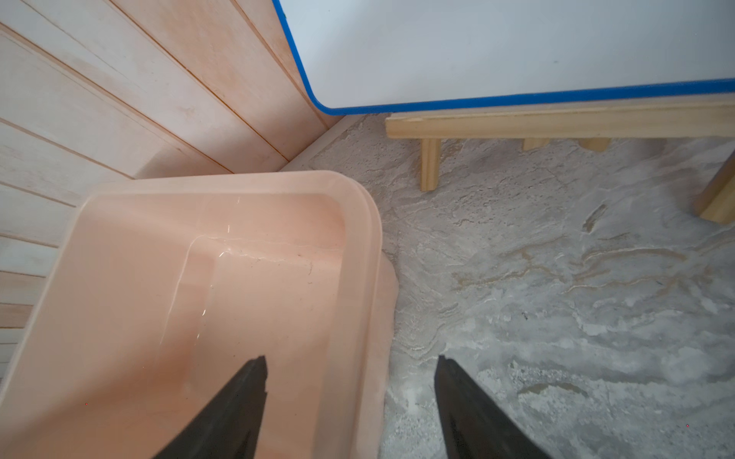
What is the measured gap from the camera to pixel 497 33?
0.132 metres

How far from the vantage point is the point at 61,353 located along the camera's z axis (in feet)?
0.705

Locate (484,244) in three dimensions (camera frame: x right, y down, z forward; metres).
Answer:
(0.113, 0.015, 0.220)

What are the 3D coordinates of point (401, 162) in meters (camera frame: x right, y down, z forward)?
(0.052, -0.064, 0.276)

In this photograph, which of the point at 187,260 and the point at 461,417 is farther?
the point at 187,260

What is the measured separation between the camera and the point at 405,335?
22.6 cm

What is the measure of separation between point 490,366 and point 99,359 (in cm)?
34.3

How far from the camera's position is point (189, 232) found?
30.6 cm

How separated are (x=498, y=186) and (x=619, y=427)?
16.8 cm

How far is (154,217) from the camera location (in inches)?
10.33

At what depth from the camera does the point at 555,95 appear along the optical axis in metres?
0.138

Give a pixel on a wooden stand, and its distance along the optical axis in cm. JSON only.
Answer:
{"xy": [557, 122], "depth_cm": 14.1}

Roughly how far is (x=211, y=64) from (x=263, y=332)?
26.1 cm

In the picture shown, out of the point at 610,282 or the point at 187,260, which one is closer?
the point at 610,282

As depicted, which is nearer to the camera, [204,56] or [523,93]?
[523,93]

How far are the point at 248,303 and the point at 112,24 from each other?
0.876 ft

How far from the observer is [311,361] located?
0.846 feet

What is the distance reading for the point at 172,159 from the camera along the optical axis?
29.3 cm
